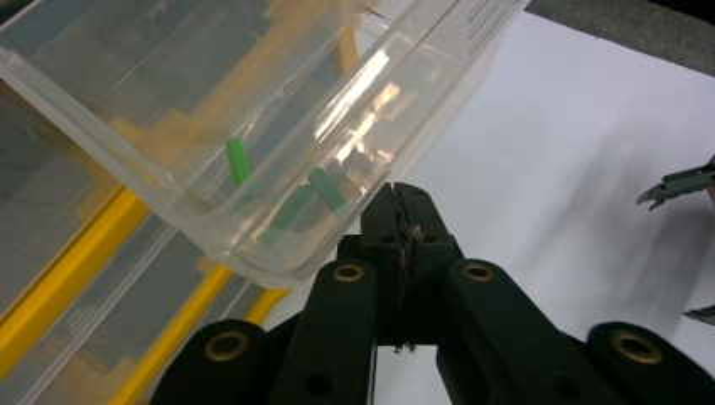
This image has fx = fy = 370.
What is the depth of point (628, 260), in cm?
32.4
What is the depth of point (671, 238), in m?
0.33
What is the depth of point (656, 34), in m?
1.12
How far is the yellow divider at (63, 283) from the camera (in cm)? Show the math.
Real size ≈ 1.4 cm
Edges: (47, 269), (74, 294)
Size in the image = √((74 - 47)² + (294 - 269)²) = 37 px
Distance = focal length · real size / size in the image = 370 · 1.4 / 37 = 14.0 cm
